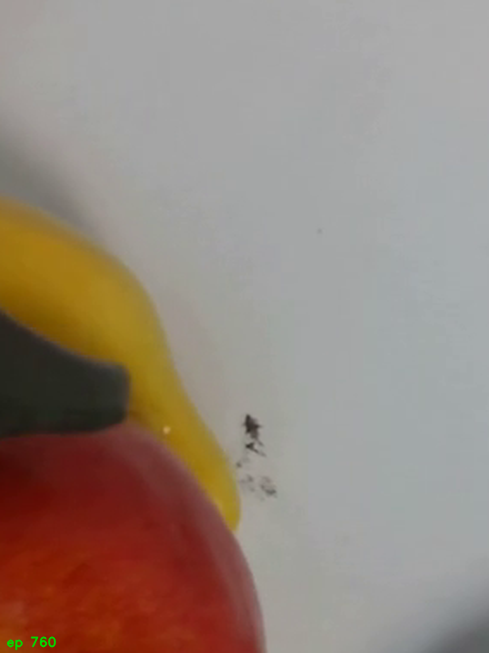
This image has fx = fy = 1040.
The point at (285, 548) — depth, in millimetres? Looks like 199 millimetres.
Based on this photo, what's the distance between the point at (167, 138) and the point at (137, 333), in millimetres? Around 53 millimetres.
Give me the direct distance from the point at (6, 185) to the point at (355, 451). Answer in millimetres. Roughly 85 millimetres in a straight line.
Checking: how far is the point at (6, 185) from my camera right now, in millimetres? It's 198 millimetres away.
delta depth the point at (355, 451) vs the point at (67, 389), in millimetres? Close to 110 millimetres.
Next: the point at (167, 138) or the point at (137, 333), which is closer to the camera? the point at (137, 333)
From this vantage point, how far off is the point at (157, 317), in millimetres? Roughly 200 millimetres.
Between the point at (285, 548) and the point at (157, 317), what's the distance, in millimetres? Around 51 millimetres.
